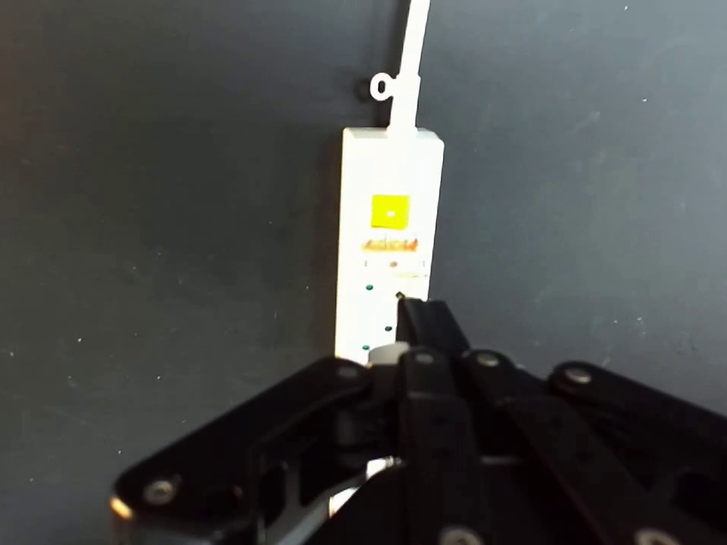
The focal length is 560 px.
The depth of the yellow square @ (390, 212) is 11.9 inches.
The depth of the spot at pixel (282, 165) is 12.6 inches.
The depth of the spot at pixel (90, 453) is 15.2 inches.
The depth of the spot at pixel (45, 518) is 15.9 inches.
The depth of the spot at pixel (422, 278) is 12.7 inches.
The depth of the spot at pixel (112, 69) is 11.3 inches.
